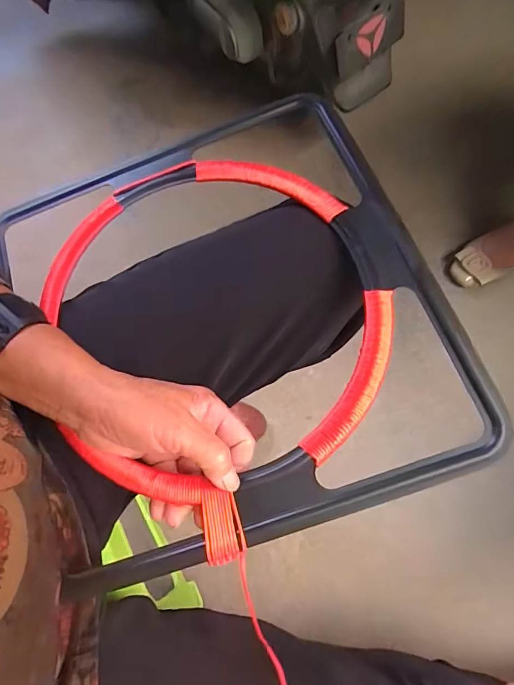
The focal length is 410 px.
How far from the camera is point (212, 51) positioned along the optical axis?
1.057m

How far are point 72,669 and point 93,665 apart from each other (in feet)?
0.043

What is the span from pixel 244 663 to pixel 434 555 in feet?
1.388

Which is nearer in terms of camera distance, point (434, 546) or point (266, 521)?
point (266, 521)

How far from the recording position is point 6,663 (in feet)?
0.629

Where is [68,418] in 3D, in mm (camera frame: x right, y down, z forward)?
(-130, 51, 263)

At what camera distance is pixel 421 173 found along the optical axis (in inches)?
38.62

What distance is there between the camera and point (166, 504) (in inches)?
10.95

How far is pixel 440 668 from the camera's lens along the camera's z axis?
1.720 ft

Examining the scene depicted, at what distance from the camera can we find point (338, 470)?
2.381 ft

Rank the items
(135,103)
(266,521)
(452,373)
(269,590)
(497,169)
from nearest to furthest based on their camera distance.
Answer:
(266,521)
(269,590)
(452,373)
(497,169)
(135,103)

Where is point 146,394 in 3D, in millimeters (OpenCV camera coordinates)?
(-74, 33, 258)

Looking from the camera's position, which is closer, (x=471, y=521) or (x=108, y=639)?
(x=108, y=639)

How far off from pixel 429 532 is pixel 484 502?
102 millimetres

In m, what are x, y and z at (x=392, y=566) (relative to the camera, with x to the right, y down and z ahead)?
(0.197, 0.343, 0.674)

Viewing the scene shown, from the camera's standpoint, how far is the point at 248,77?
39.02 inches

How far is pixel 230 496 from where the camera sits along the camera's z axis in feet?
0.907

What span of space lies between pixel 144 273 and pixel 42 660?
0.899 ft

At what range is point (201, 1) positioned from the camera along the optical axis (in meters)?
0.914

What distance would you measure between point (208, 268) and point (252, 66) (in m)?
0.841

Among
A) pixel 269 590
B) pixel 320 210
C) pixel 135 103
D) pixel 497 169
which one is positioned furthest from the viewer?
pixel 135 103

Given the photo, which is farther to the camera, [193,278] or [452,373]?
[452,373]

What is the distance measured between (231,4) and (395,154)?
1.507ft
